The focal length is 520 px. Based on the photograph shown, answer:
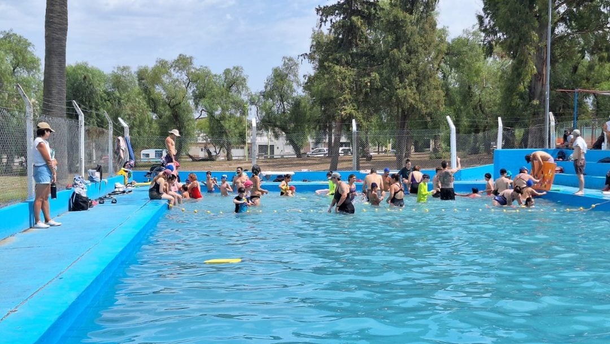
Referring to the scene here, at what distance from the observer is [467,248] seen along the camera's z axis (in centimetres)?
827

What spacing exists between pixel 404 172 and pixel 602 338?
1373cm

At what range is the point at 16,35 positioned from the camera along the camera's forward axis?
35.4 metres

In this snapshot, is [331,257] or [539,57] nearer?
[331,257]

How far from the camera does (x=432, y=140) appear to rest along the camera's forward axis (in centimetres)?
2844

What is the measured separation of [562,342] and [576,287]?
1919mm

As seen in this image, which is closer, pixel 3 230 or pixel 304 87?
pixel 3 230

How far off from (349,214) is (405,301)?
7.07m

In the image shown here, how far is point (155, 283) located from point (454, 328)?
11.1 feet

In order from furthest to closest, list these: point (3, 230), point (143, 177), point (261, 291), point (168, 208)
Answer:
1. point (143, 177)
2. point (168, 208)
3. point (3, 230)
4. point (261, 291)

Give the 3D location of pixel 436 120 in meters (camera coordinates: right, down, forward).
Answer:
(8.65, -3.40, 34.44)

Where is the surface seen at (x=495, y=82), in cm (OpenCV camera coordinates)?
(1401, -660, 3856)

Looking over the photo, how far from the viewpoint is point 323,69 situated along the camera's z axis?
31.9 m

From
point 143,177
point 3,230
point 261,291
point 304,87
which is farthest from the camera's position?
point 304,87

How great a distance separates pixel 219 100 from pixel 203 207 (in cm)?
2998

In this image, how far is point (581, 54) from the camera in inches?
1186

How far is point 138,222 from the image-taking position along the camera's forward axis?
29.9 feet

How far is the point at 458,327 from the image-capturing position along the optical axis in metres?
4.58

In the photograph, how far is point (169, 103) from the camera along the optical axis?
40469 millimetres

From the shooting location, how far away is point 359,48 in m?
32.2

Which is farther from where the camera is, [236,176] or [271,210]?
[236,176]

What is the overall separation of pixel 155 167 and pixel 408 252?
13.7 meters

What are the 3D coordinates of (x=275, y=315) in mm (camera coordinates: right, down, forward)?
(-273, 1348, 4906)
